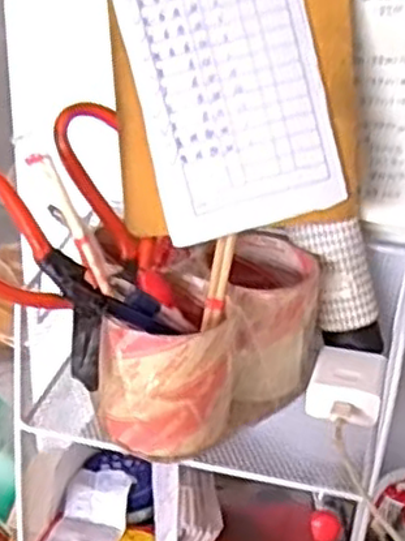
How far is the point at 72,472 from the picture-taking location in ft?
2.190

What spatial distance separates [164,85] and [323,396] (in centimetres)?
22.7

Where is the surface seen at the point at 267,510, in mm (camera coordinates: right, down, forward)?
(51, 187, 639)

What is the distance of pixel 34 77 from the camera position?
0.600 meters

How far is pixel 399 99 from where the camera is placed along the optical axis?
0.549m

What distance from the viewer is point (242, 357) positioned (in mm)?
523

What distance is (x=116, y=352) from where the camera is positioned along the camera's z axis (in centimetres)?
49.7

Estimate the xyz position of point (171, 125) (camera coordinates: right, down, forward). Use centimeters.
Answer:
(-1.8, -8.4, 50.4)

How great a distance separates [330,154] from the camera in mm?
512

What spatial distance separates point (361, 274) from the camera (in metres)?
0.584

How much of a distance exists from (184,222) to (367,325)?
0.168m

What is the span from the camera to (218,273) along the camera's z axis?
20.52 inches

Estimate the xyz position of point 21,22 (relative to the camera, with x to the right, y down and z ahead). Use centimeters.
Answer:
(-12.2, -16.6, 58.6)

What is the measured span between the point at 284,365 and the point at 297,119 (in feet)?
0.531

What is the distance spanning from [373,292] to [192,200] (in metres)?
0.162

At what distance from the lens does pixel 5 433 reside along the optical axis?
3.234 ft

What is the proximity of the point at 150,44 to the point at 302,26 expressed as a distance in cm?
9.1

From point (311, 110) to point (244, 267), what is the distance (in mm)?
142
